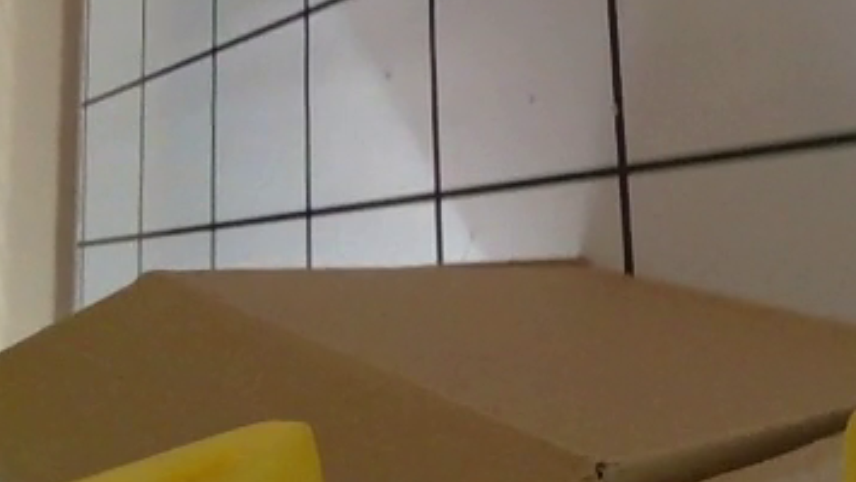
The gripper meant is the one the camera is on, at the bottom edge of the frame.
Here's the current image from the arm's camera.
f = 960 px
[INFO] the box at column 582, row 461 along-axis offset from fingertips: 25 mm.
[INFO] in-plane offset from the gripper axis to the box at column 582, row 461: Right: 1 mm / down: 25 mm.
